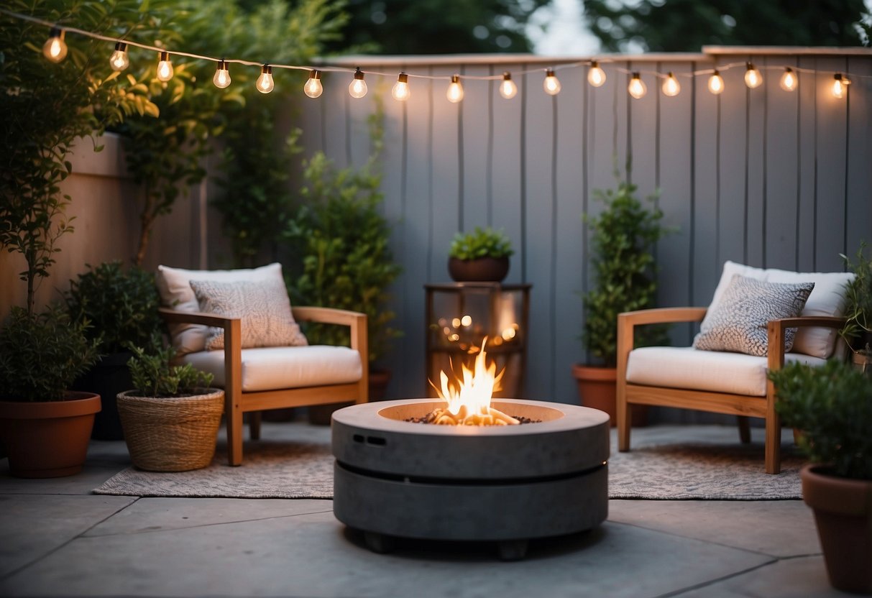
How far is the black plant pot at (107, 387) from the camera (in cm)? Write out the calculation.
Endpoints: (103, 354), (103, 440)
Actual size: about 38.3 cm
Size in the image = 440 - 354 = 86 px
Focal length: about 1020 px
Distance from the camera = focal length * actual size / size in the image = 1020 * 38.3 / 86 = 454.3 cm
